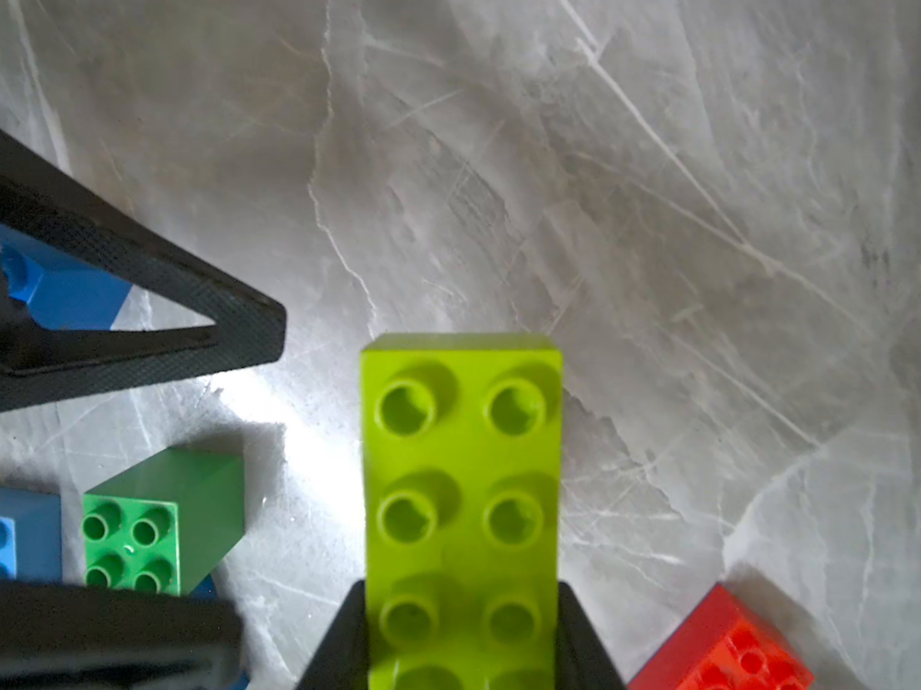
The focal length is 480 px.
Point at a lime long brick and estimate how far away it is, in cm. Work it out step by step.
Pixel: (461, 394)
Edge pixels: (367, 539), (556, 539)
Size in the image = 556 - 367 = 189 px
Real size ≈ 3.0 cm
Distance = focal length · real size / size in the image = 480 · 3.0 / 189 = 7.6 cm
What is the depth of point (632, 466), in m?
0.175
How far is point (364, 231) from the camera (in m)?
0.172
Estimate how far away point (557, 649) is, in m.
0.080
